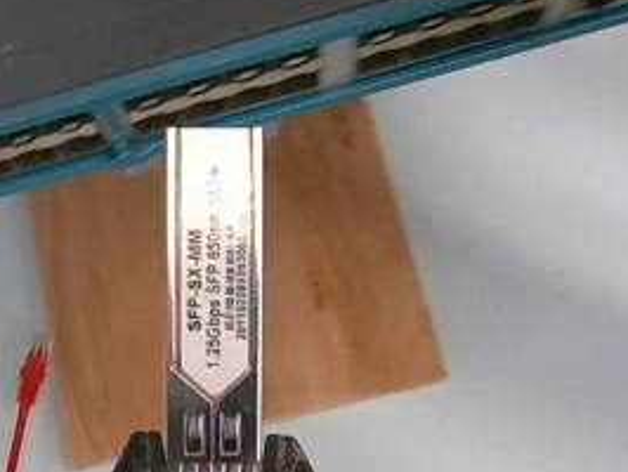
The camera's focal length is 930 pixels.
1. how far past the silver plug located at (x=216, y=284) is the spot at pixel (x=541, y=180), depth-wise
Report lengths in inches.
Roughly 17.1 inches.
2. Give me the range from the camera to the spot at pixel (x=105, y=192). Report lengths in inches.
Roughly 22.2 inches from the viewpoint.
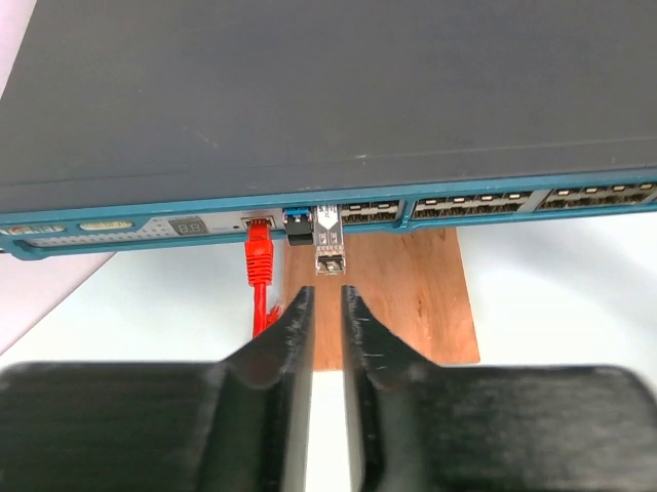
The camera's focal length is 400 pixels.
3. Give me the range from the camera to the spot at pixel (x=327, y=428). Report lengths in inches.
Roughly 16.6 inches from the viewpoint.
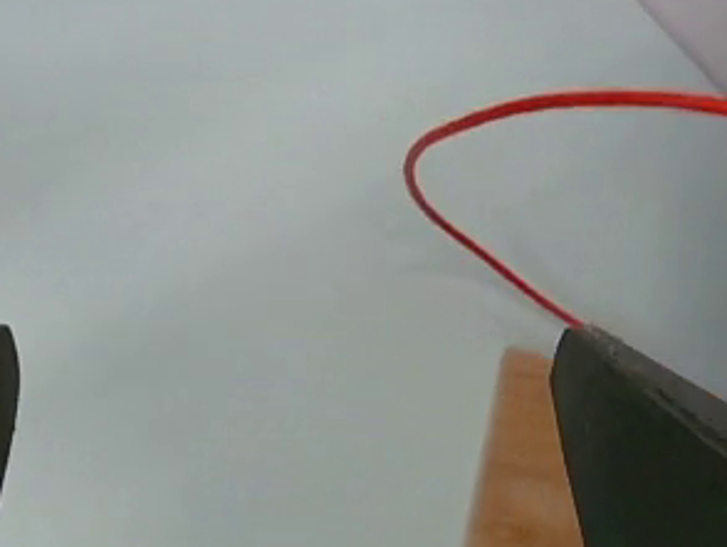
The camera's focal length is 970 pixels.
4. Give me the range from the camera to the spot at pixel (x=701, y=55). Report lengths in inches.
Roughly 27.5 inches from the viewpoint.
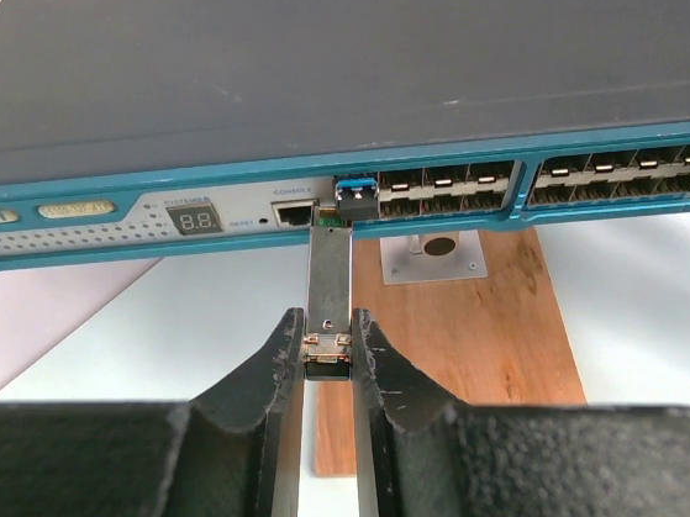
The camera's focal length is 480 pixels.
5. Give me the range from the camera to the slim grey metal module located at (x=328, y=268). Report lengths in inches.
Roughly 6.0 inches from the viewpoint.
